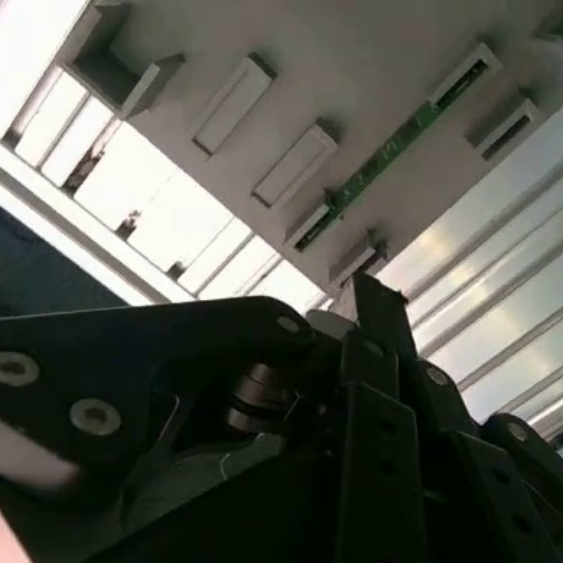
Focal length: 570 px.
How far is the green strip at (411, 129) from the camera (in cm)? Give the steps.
Physical size ≈ 13.4 cm
Edges: (295, 244), (481, 61)
Size in the image = √((481 - 295)² + (244 - 61)²) = 261 px
Depth = focal length · physical size / size in the image = 570 · 13.4 / 261 = 29.3 cm
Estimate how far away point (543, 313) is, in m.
0.377
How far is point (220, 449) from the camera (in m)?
0.106
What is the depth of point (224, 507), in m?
0.075
